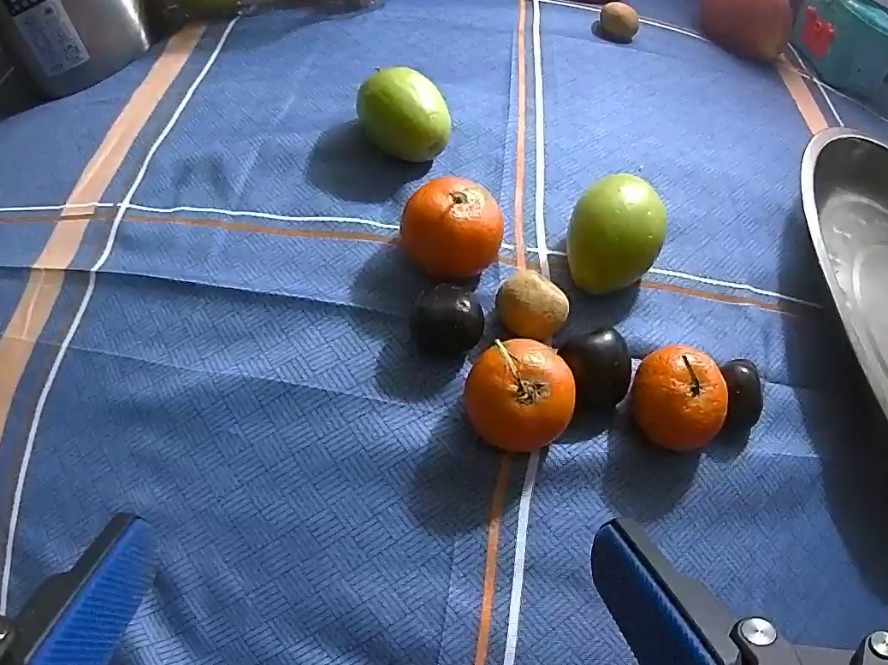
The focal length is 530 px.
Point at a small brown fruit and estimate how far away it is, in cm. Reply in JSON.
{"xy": [533, 307], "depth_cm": 17.6}
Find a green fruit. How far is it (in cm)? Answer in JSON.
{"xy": [618, 218], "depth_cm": 17.2}
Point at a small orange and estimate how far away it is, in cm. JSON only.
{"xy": [681, 388], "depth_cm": 15.0}
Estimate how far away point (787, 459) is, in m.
0.158
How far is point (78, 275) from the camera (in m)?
0.221
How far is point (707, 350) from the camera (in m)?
0.180
